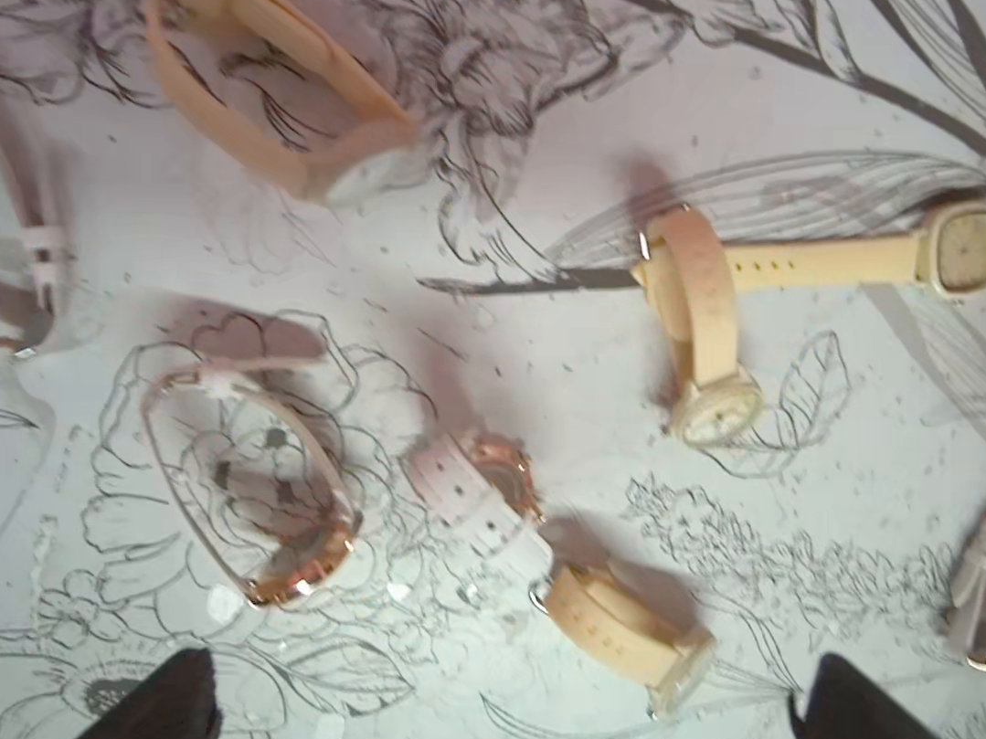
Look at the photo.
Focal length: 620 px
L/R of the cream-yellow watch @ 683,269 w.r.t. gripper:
right
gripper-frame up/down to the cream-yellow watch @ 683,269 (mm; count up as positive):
24
